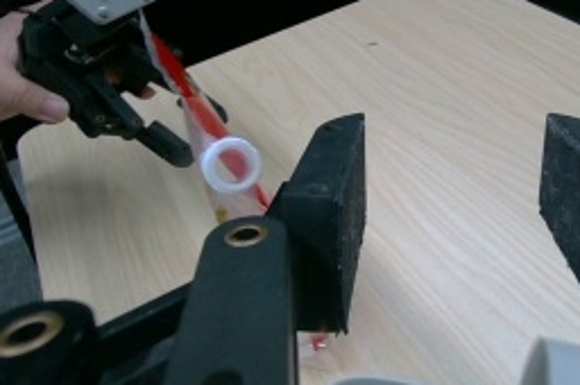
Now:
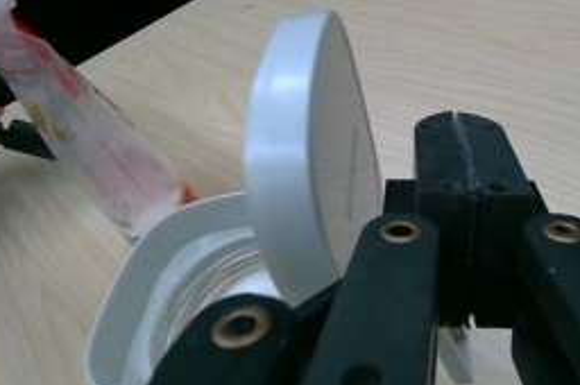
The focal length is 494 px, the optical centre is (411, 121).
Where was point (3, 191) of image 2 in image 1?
[130, 188]
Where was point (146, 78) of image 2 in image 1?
[267, 98]
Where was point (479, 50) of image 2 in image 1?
out of view
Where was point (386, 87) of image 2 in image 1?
[499, 193]
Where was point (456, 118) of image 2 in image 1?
on the gripper
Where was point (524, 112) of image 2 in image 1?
out of view
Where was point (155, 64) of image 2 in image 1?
[276, 84]
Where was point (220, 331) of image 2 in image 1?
on the gripper
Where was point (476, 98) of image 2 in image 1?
out of view
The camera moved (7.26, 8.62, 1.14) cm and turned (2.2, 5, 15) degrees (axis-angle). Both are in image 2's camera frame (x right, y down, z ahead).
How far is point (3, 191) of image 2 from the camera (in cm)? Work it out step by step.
Match in image 1: (130, 188)
Lens distortion: small
Without the rotation = (130, 188) rotated by (-2.2, -5, -15) degrees = (99, 292)
Parallax in y = 292 − 191 = 101 px
Pixels from centre = 292 − 121 = 171 px
Depth = (focal length × move down − pixels from centre × move ahead) ÷ parallax = (494 × 8.62 − 171 × 1.14) ÷ 101 = (4258.28 − 194.94) ÷ 101 = 4063.34 ÷ 101 = 40.2 cm
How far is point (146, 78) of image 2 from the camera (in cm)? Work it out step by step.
Match in image 1: (267, 98)
Lens distortion: small
Without the rotation = (267, 98) rotated by (-2.2, -5, -15) degrees = (221, 161)
Parallax in y = 161 − 78 = 83 px
Pixels from centre = 161 − 121 = 40 px
Depth = (focal length × move down − pixels from centre × move ahead) ÷ parallax = (494 × 8.62 − 40 × 1.14) ÷ 83 = (4258.28 − 45.6) ÷ 83 = 4212.68 ÷ 83 = 50.8 cm
